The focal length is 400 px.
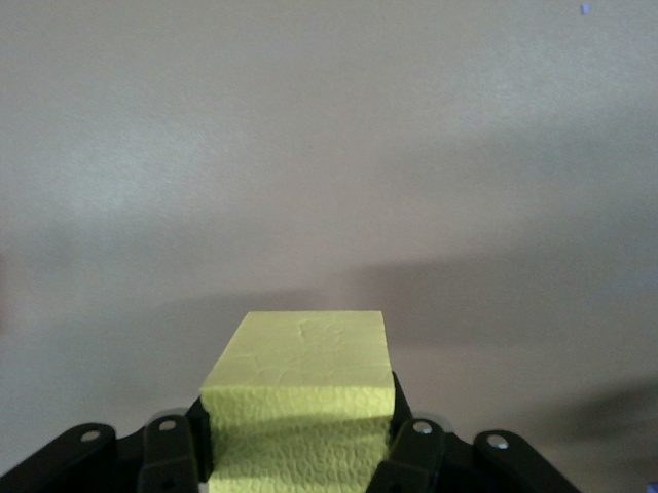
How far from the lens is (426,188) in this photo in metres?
0.253

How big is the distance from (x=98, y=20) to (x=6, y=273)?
183 mm

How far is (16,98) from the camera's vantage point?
9.89 inches

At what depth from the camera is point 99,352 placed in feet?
0.947

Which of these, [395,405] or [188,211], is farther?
[188,211]

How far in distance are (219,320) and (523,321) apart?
210 mm

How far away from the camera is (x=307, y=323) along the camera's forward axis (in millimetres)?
170

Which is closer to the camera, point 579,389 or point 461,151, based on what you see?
point 461,151

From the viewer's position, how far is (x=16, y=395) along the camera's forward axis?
30.0cm

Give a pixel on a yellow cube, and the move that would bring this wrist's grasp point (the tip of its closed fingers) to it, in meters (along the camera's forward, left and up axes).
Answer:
(300, 394), offset (-0.043, -0.001, 0.018)

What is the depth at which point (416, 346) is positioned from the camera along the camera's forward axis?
0.277 m

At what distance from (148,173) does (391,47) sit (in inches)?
6.75

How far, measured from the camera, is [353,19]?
0.233 meters

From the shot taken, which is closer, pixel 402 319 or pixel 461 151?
pixel 461 151

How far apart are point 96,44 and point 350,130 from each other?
0.539ft

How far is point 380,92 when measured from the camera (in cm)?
24.2

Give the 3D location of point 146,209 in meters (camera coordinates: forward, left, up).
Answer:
(0.263, 0.123, 0.028)

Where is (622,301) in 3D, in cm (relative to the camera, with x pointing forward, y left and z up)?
(26.4, -19.4, -3.4)
